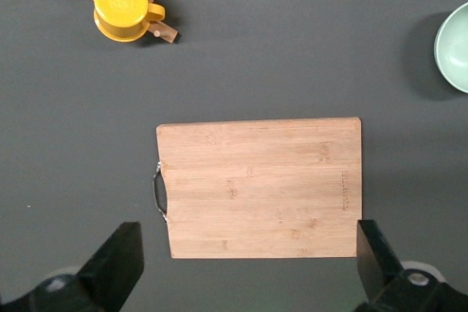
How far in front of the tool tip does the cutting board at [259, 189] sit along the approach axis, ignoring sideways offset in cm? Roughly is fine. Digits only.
43

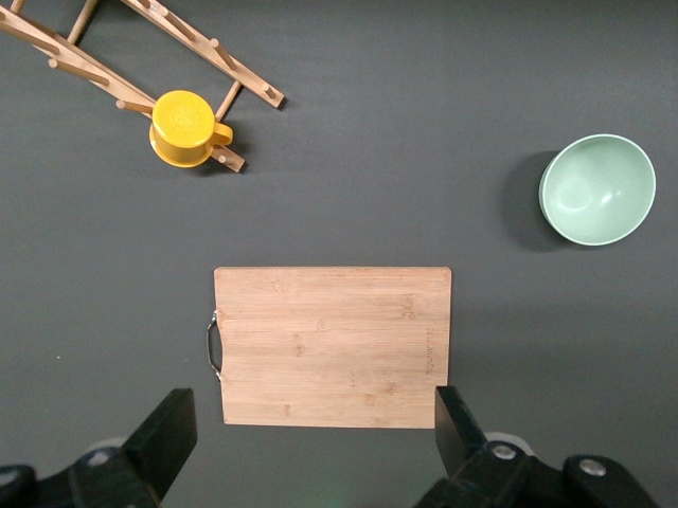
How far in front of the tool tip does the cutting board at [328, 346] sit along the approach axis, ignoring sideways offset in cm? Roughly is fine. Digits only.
41

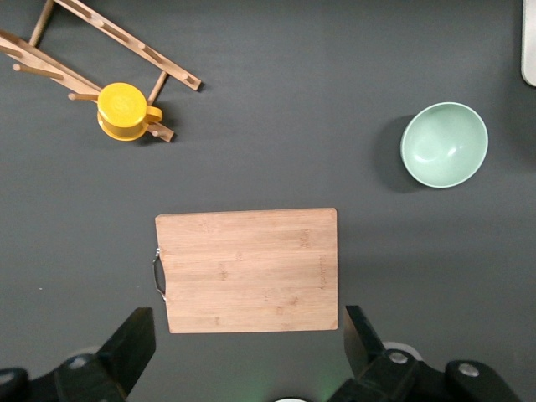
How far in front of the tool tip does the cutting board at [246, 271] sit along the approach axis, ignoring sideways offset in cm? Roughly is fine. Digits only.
44

